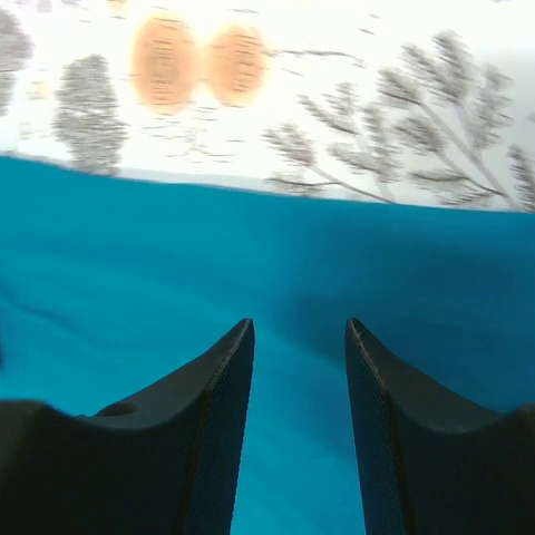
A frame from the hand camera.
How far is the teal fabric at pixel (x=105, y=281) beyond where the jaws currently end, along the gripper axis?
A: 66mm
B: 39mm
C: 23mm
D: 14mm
A
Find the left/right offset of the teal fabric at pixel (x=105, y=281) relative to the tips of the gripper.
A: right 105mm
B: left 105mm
B
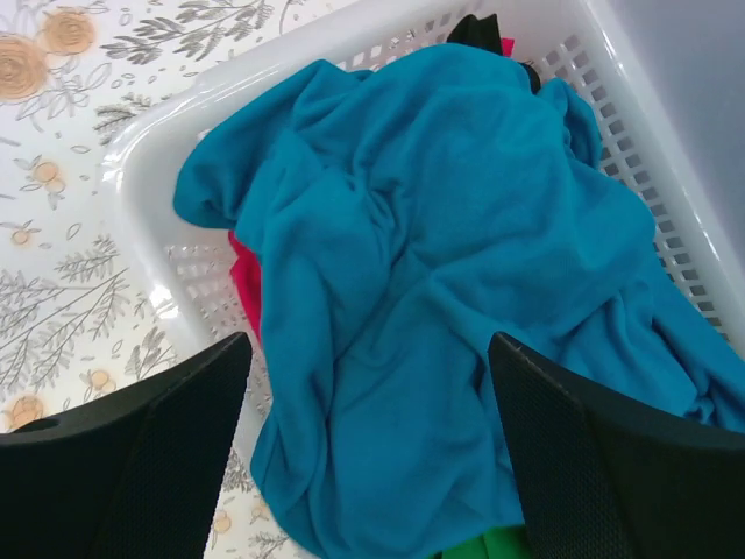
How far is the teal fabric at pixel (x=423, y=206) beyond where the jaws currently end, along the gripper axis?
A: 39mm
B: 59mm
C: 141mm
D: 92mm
B
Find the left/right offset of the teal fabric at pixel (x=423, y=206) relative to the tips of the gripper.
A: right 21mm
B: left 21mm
A
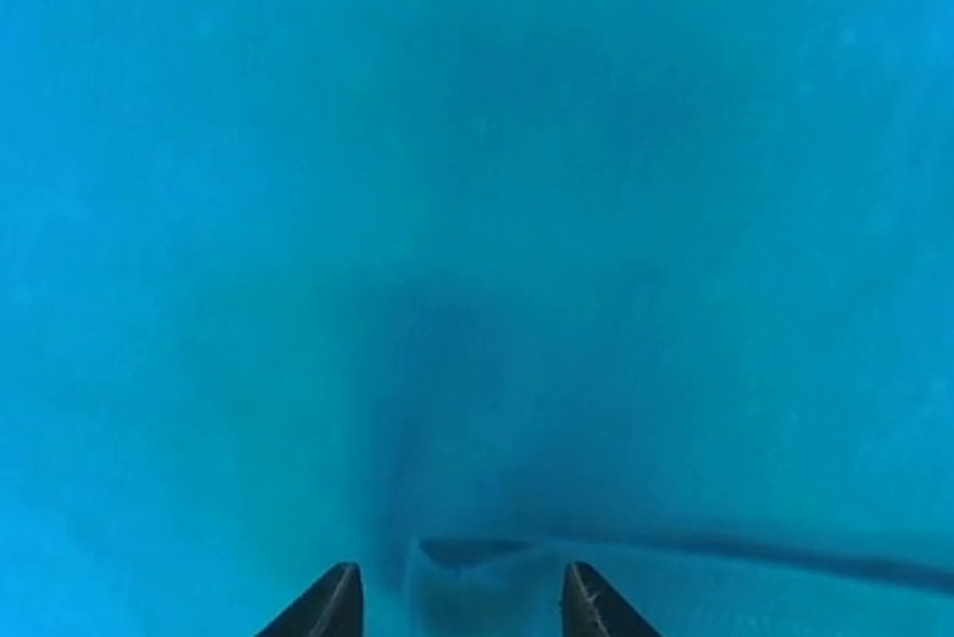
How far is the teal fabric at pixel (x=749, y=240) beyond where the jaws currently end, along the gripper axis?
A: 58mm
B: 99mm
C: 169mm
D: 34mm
D
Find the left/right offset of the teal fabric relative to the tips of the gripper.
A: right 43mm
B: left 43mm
A
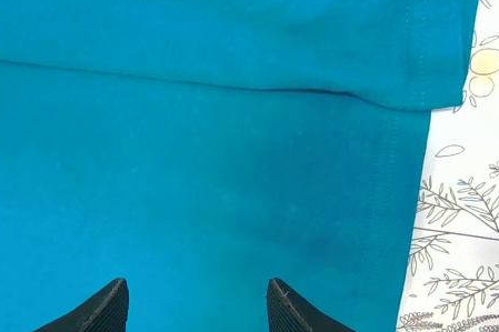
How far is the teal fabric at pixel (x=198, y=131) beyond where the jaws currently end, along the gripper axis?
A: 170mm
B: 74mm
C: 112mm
C
